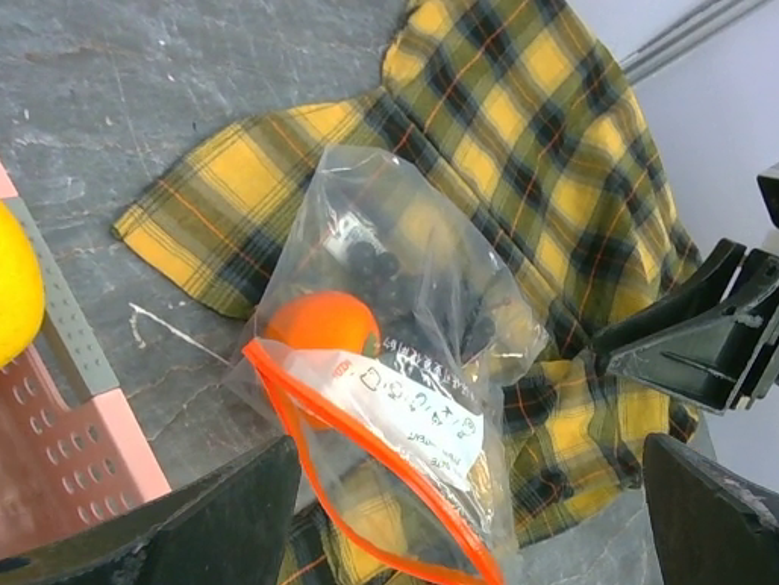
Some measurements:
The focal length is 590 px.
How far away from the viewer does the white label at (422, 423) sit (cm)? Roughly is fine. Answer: Close to 32 centimeters.
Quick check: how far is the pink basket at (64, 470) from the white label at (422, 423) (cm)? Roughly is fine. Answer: That's roughly 16 centimeters.
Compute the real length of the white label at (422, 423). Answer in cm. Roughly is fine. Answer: Around 12 centimeters long.
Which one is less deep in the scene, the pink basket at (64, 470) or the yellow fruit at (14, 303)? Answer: the yellow fruit
